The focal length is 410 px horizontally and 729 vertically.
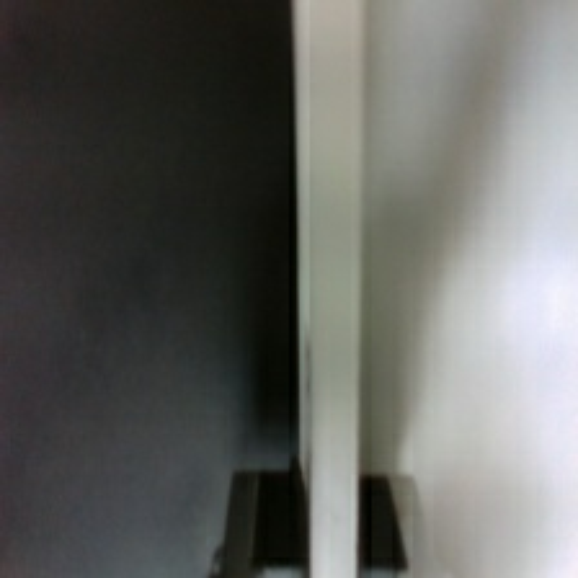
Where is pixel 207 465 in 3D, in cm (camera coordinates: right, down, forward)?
(-1.9, 2.2, 9.0)

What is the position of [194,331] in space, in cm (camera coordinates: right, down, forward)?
(-2.1, 0.6, 8.5)

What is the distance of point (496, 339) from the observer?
84mm

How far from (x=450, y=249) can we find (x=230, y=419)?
5.0cm

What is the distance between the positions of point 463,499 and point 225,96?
0.223 ft

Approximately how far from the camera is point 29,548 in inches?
3.53

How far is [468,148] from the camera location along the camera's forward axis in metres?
0.079

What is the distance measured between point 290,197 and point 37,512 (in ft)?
0.220

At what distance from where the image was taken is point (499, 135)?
0.079m

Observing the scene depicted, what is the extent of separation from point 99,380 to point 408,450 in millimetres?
65

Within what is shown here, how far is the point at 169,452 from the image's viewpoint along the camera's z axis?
89 mm

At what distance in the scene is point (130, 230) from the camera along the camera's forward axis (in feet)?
0.265

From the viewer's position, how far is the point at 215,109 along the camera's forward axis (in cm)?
7.8

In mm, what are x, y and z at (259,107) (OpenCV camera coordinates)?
(-7, -19, 79)

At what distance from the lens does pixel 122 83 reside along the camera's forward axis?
0.077m

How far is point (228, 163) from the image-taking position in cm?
8.0

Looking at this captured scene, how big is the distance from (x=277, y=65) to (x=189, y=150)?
0.019m
